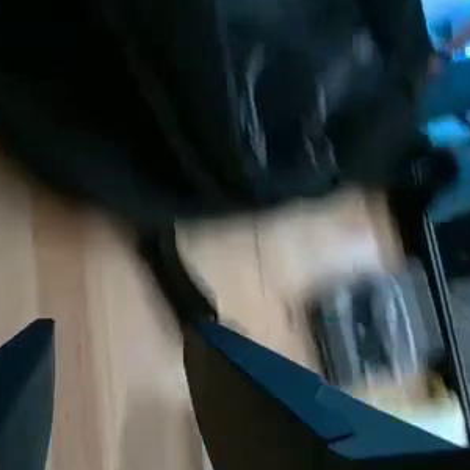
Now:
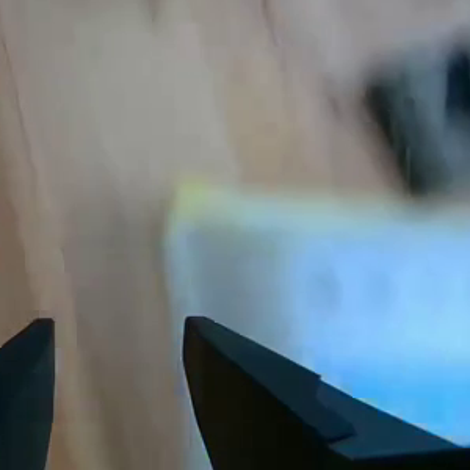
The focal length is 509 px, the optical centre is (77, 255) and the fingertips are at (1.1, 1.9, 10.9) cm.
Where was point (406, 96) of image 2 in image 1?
[331, 315]
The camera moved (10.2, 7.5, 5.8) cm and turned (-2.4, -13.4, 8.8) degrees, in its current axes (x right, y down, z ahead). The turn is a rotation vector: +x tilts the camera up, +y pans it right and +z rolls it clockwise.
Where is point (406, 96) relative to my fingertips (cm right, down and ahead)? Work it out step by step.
Match in image 1: (331, 315)
Lens distortion: small
Without the rotation = (331, 315) rotated by (2.4, 13.4, -8.8) degrees = (507, 246)
Parallax in y = 246 − 96 = 150 px
Pixels from centre = 246 − 255 = -9 px
Depth = (focal length × move down − pixels from centre × move ahead) ÷ parallax = (509 × 7.5 − (-9) × 5.8) ÷ 150 = (3817.5 − (-52.2)) ÷ 150 = 3869.7 ÷ 150 = 25.8 cm
Right of the camera ≈ 16.9 cm
Down from the camera ≈ -8.2 cm
From the fingertips = (right, down, depth) − fingertips = (16.9, -8.2, 25.8) − (1.1, 1.9, 10.9) = (15.8, -10.1, 14.9) cm
Between the fingers? no
